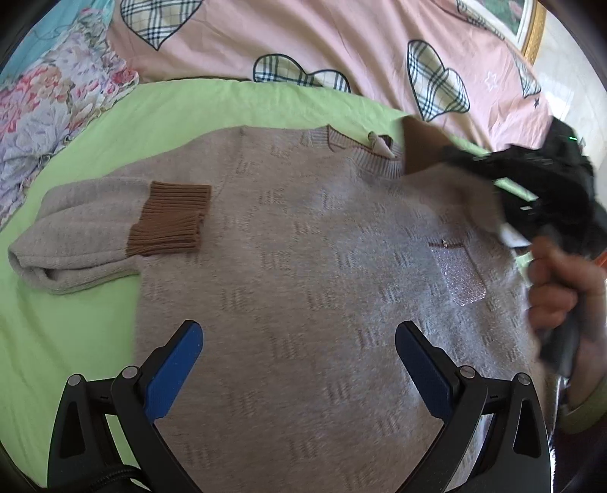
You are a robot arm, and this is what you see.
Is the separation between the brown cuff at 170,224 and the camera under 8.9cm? No.
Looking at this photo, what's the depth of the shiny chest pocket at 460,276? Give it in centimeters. Estimated at 23.8cm.
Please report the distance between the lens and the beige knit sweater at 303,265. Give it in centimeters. The camera is 19.4cm from the beige knit sweater at 303,265.
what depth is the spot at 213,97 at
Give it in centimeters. The spot at 213,97 sits about 30.7cm away.
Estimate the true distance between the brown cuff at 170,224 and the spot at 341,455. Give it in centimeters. Roughly 21.7cm in a straight line.
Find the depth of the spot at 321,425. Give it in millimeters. Around 125mm.
